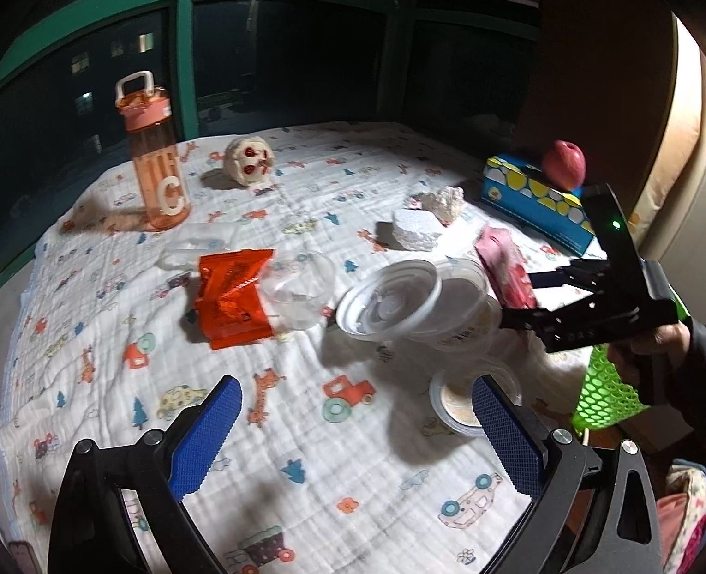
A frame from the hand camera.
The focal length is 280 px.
What depth does the camera see the spot at pixel [179, 224] at?
A. 363 mm B. 735 mm C. 1488 mm
Answer: A
How far apart are the spot at pixel [391, 107] and the spot at pixel [318, 181] in real space, point to point?
A. 559 mm B. 221 mm C. 351 mm
Answer: A
The spot at pixel [583, 175] — depth?
A. 650 mm B. 324 mm
Answer: B
